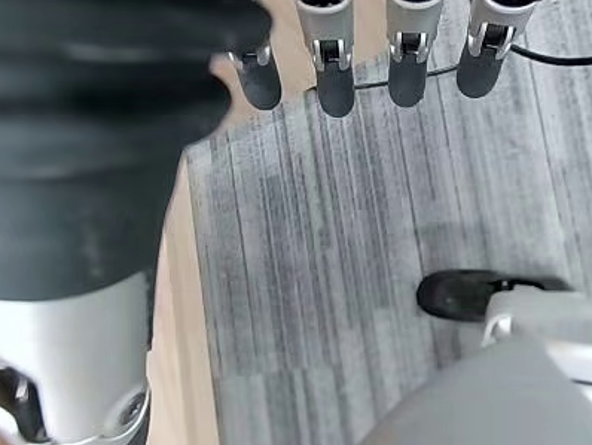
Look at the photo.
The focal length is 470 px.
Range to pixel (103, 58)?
Approx. 0.049 metres.
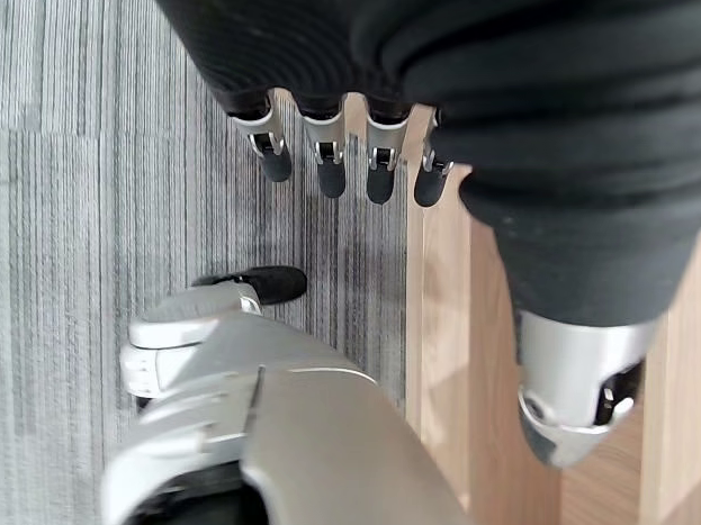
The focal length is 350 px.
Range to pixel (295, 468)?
Approx. 0.087 metres.
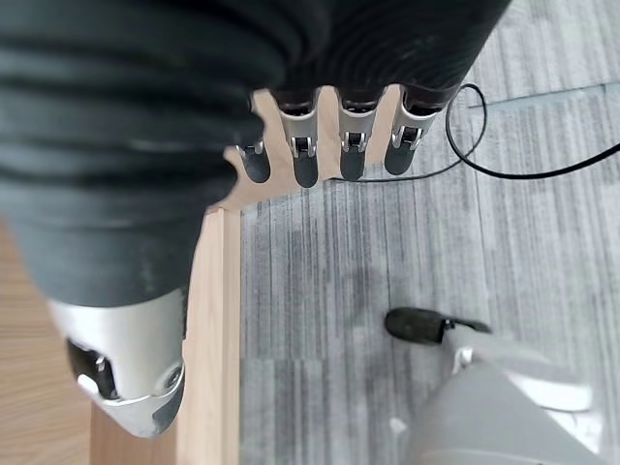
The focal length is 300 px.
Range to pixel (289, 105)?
Approx. 0.120 metres.
